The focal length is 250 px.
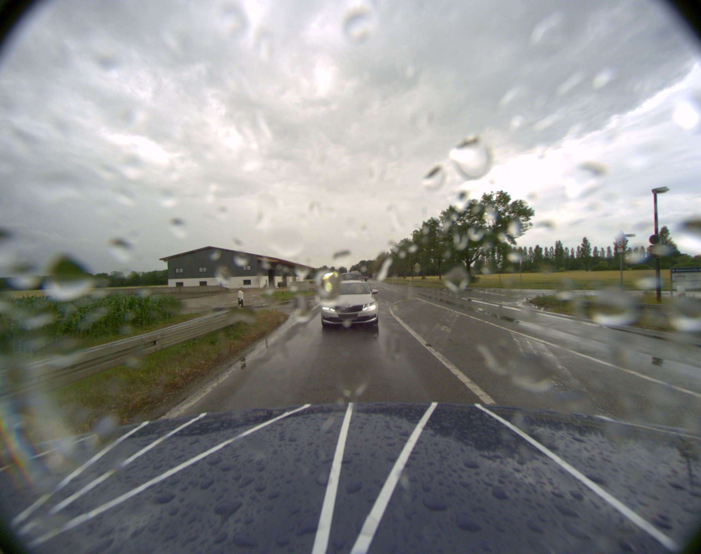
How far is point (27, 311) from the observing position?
990 cm

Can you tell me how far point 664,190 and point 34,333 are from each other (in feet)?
76.7

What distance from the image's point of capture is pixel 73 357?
7.72 m

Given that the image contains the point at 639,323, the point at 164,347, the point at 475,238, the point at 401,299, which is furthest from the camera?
the point at 475,238

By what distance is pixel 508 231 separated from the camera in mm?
31751

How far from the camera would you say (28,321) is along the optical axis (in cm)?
816

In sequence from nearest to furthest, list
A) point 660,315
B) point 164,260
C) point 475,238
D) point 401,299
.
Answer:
point 660,315
point 401,299
point 475,238
point 164,260

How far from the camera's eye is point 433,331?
711 cm

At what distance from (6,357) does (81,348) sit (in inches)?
83.1

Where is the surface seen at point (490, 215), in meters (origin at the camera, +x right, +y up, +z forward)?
(19.63, 9.06, 34.76)

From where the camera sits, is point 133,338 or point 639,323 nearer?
point 639,323

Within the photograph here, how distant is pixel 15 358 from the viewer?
23.6ft

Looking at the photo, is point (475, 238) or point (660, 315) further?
point (475, 238)

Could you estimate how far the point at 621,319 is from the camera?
26.8 feet

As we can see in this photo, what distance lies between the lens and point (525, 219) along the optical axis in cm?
3282

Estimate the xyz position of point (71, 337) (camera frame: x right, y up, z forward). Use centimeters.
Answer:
(-1014, -209, 889)

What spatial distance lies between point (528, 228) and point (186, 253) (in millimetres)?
68939

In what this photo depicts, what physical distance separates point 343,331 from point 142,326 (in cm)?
1075

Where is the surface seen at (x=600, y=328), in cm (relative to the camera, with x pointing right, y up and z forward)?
(740, -144, 732)

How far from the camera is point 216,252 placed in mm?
59815

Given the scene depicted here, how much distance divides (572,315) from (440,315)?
473cm

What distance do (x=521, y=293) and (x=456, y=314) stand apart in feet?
42.9
